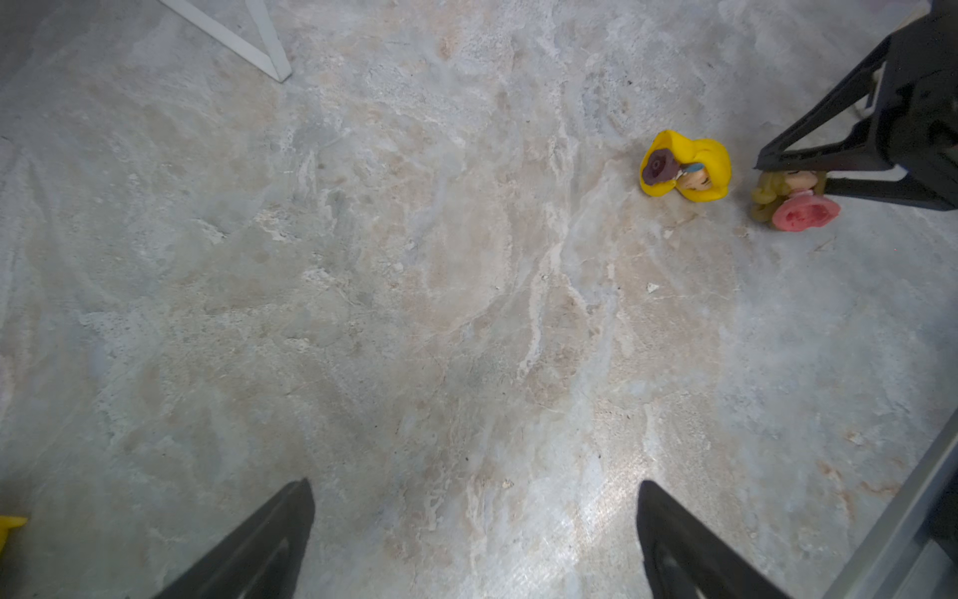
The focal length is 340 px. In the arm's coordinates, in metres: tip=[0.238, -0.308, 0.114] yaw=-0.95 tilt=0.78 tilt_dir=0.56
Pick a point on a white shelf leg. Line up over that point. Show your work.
White shelf leg: pixel (270, 46)
Where the gripper would land: (457, 461)
Gap right in the image ≈ -0.129 m
Gap up in the image ≈ 0.246 m
Image right, in the arm's axes = (cos(yaw), sin(yaw)) = (cos(-0.95), sin(-0.95)) = (0.582, -0.813)
Image up, in the arm's axes = (-sin(yaw), cos(yaw)) = (0.813, 0.582)
Move = gap right * image right + gap up * image up = -0.129 * (0.582, -0.813) + 0.246 * (0.813, 0.582) = (0.125, 0.248) m
New position = tip + move = (0.238, -0.308) + (0.125, 0.248) = (0.363, -0.060) m
Distance to move = sqrt(0.125^2 + 0.248^2) = 0.278 m
Lined up before the move (within 0.02 m)? 0.278 >= 0.02, so no
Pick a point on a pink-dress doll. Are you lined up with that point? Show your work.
Pink-dress doll: pixel (794, 202)
Where the gripper would land: (457, 461)
Gap right in the image ≈ 0.224 m
Gap up in the image ≈ 0.151 m
Image right, in the arm's axes = (cos(yaw), sin(yaw)) = (cos(-0.95), sin(-0.95)) = (0.582, -0.813)
Image up, in the arm's axes = (-sin(yaw), cos(yaw)) = (0.813, 0.582)
Move = gap right * image right + gap up * image up = 0.224 * (0.582, -0.813) + 0.151 * (0.813, 0.582) = (0.253, -0.094) m
New position = tip + move = (0.238, -0.308) + (0.253, -0.094) = (0.491, -0.402) m
Distance to move = sqrt(0.253^2 + (-0.094)^2) = 0.270 m
Lined up (within 0.02 m)? 0.270 >= 0.02, so no
